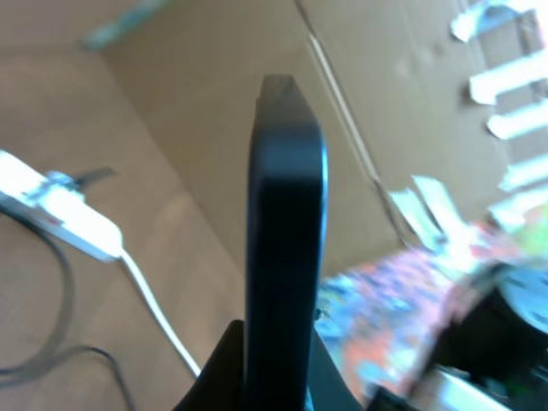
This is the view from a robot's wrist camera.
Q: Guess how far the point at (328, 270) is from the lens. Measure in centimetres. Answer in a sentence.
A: The distance between the lens and the point at (328, 270) is 105.6 cm.
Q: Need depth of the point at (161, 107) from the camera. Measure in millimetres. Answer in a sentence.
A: Measured from the camera, the point at (161, 107) is 881 mm away.
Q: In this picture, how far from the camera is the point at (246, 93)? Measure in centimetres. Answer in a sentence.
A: The camera is separated from the point at (246, 93) by 86.1 cm.
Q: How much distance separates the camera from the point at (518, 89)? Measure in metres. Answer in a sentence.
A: From the viewpoint of this photo, the point at (518, 89) is 0.848 m away.
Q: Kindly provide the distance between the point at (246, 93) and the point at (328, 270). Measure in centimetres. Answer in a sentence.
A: A straight line from the point at (246, 93) to the point at (328, 270) would be 53.0 cm long.
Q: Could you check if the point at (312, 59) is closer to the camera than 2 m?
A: yes
